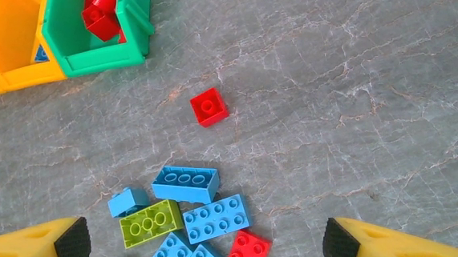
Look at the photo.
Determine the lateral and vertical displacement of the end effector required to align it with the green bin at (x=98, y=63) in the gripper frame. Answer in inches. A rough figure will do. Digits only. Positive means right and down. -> -5, 2
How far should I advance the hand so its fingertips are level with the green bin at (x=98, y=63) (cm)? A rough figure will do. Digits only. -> 32
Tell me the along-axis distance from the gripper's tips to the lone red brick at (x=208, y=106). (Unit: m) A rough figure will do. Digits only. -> 0.25
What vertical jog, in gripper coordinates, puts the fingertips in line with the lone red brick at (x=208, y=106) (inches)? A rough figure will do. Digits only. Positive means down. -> 3
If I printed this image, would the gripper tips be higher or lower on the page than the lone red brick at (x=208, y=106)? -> Lower.
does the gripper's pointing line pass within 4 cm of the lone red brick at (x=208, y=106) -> No.
